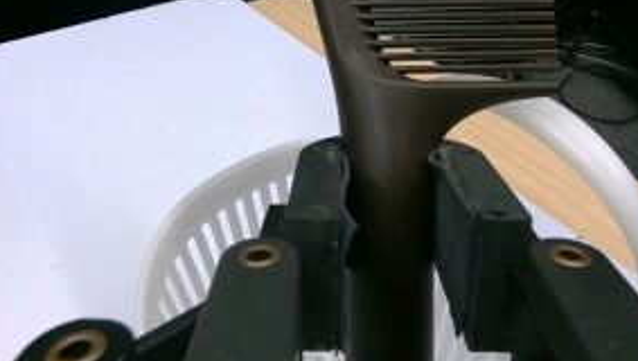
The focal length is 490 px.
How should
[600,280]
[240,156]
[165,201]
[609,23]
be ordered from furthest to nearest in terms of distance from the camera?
1. [609,23]
2. [240,156]
3. [165,201]
4. [600,280]

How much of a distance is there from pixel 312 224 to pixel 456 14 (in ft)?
0.144

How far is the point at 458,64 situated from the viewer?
82mm

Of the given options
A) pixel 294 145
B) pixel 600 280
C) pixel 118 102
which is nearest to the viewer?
pixel 600 280

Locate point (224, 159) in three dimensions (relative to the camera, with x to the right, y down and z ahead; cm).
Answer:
(-5.8, -1.4, 30.7)

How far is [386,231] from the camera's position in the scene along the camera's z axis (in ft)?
0.287

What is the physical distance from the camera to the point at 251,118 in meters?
0.338

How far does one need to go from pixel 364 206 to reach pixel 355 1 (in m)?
0.036

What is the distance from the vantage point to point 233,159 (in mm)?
307

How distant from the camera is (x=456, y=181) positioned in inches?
3.11

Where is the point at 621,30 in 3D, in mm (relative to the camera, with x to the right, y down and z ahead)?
(978, -484, 1497)

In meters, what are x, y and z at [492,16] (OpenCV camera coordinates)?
(0.030, -0.028, 0.082)

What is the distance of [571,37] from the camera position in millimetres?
1795

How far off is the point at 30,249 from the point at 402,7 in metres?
0.245

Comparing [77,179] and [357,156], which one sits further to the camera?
[77,179]

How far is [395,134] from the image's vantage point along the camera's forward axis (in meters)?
0.083

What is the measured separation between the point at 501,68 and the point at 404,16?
0.019m

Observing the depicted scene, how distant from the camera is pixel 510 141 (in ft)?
1.070

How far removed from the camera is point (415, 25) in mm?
83

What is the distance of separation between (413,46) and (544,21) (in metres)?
0.023

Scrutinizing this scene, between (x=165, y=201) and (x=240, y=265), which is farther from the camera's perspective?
(x=165, y=201)

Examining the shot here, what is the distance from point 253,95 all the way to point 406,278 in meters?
0.287

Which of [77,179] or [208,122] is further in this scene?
[208,122]
